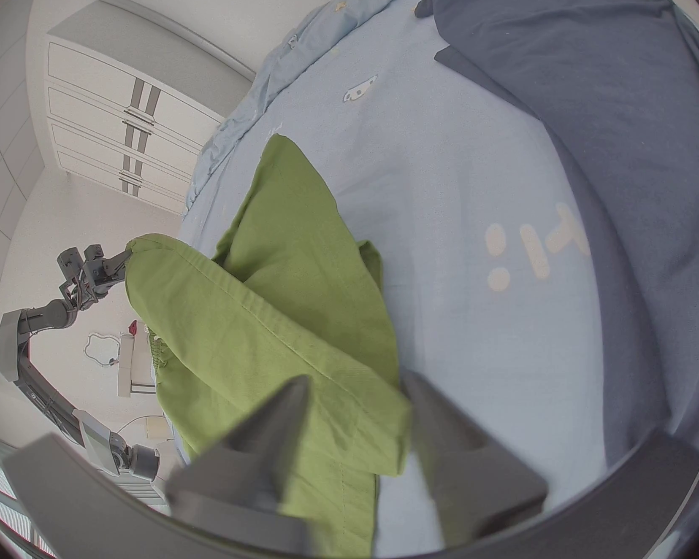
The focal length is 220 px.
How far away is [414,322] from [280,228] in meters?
0.103

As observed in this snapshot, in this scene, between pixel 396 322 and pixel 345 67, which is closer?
pixel 396 322

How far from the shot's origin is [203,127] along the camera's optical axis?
3.384 ft

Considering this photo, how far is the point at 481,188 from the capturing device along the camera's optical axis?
9.9 cm

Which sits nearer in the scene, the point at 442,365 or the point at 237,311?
the point at 442,365

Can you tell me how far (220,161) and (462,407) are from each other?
0.958m

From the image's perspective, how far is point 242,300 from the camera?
169 mm

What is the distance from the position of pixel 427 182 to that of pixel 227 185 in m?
0.527

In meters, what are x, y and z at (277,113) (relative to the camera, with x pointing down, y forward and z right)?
(-0.359, 0.387, -0.157)

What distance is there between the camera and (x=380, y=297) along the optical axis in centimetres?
12.1

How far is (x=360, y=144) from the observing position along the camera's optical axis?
0.173 metres

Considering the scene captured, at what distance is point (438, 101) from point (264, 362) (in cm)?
23.3

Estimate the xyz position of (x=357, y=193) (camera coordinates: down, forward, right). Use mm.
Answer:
(-66, 160, 6)

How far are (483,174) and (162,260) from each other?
321 mm

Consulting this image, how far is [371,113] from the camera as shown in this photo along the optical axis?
0.175 meters

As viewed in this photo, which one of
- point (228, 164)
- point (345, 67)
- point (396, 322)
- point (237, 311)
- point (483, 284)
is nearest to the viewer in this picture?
point (483, 284)

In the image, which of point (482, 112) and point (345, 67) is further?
point (345, 67)

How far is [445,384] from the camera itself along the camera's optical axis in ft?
0.300

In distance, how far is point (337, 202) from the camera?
173 mm

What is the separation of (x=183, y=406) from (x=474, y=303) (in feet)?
1.257

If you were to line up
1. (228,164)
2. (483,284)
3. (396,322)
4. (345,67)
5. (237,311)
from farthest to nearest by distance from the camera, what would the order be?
1. (228,164)
2. (345,67)
3. (237,311)
4. (396,322)
5. (483,284)

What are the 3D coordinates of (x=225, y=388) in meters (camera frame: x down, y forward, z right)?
(0.091, 0.156, -0.102)

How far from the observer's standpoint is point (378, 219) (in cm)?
14.0
